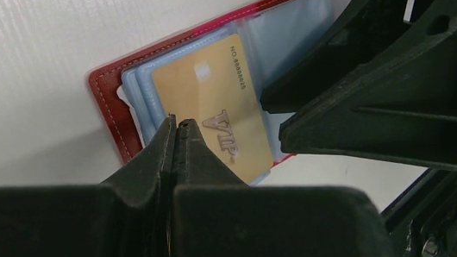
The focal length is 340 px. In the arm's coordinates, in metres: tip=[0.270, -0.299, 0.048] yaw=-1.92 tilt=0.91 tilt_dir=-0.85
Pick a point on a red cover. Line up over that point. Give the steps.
Red cover: pixel (104, 80)
Going straight down, the gripper lands at: (155, 115)
Error right in the image ≈ -0.026 m
Error up in the image ≈ 0.020 m
Image right, in the arm's axes = (cos(yaw), sin(yaw)) = (cos(-1.92), sin(-1.92)) = (-0.342, -0.940)
Image up, in the arm's axes = (-sin(yaw), cos(yaw)) = (0.940, -0.342)
Move = error right × image right + error up × image up = -0.026 × (-0.342, -0.940) + 0.020 × (0.940, -0.342) = (0.028, 0.018) m
New position = tip + move = (0.270, -0.299) + (0.028, 0.018) = (0.298, -0.281) m
Length of the move = √(0.028² + 0.018²) = 0.033 m
Already lined up (within 0.02 m)? 0.033 ≥ 0.02, so no
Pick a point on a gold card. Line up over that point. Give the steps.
Gold card: pixel (206, 86)
Going straight down, the gripper lands at: (155, 115)
Error right in the image ≈ 0.023 m
Error up in the image ≈ 0.016 m
Image right, in the arm's axes = (cos(yaw), sin(yaw)) = (cos(-1.92), sin(-1.92)) = (-0.342, -0.940)
Image up, in the arm's axes = (-sin(yaw), cos(yaw)) = (0.940, -0.342)
Move = error right × image right + error up × image up = 0.023 × (-0.342, -0.940) + 0.016 × (0.940, -0.342) = (0.007, -0.027) m
New position = tip + move = (0.270, -0.299) + (0.007, -0.027) = (0.277, -0.326) m
Length of the move = √(0.007² + (-0.027)²) = 0.028 m
Already lined up (within 0.02 m)? 0.028 ≥ 0.02, so no
